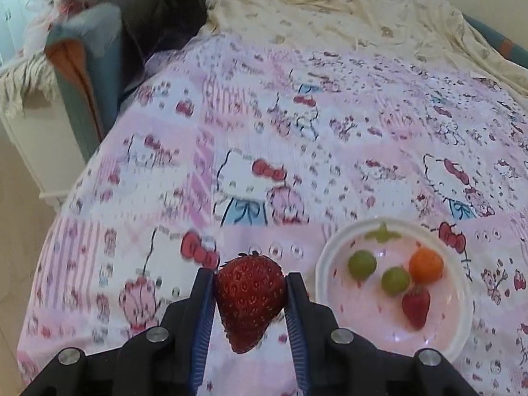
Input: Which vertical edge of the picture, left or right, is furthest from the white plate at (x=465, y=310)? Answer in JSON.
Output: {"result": "left"}
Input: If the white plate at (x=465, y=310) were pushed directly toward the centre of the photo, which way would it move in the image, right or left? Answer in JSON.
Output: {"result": "left"}
